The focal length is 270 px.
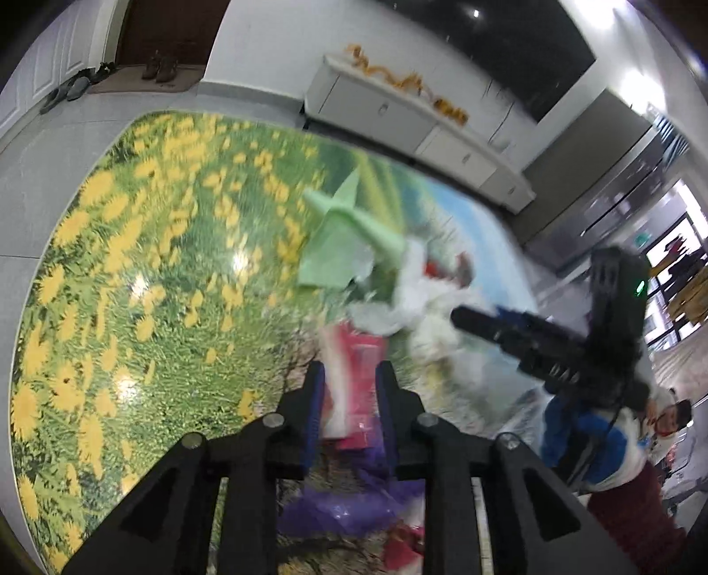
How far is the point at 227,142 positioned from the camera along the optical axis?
0.729ft

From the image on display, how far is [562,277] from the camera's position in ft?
7.677

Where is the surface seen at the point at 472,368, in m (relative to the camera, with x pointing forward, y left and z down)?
(0.206, -0.102, 0.058)

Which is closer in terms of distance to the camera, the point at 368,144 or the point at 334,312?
the point at 334,312

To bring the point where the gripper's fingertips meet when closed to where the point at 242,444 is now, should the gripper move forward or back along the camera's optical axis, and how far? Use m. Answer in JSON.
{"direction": "back", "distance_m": 0.065}

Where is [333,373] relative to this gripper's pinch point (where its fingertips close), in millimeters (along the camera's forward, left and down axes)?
(8, 8, 5)

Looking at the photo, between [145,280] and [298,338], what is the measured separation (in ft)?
0.347

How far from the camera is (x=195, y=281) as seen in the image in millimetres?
150

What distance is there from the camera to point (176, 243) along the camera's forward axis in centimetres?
15.4

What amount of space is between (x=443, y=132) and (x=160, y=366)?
1.620 m

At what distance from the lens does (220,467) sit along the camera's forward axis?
62mm

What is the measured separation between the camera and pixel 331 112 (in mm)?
1088

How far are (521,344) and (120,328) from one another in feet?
0.801

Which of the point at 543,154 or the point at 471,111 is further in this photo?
the point at 543,154

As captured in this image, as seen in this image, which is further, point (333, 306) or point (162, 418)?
point (333, 306)

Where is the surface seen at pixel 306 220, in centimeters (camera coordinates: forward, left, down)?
(22.0, 3.6, -6.6)

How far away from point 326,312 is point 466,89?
1835mm

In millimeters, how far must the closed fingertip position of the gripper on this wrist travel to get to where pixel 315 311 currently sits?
62

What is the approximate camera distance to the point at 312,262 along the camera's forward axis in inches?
7.49

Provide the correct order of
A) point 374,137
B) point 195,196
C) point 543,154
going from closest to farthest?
point 195,196
point 374,137
point 543,154

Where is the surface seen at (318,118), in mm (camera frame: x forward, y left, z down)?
(1109, 153, -877)

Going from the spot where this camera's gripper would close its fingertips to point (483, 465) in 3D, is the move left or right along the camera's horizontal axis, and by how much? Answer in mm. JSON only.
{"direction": "right", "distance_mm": 39}

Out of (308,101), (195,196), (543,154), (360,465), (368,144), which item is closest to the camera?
(360,465)

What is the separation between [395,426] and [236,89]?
169.1cm

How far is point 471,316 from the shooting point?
0.596ft

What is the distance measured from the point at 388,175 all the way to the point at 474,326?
0.234 m

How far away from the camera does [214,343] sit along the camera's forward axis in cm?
13.9
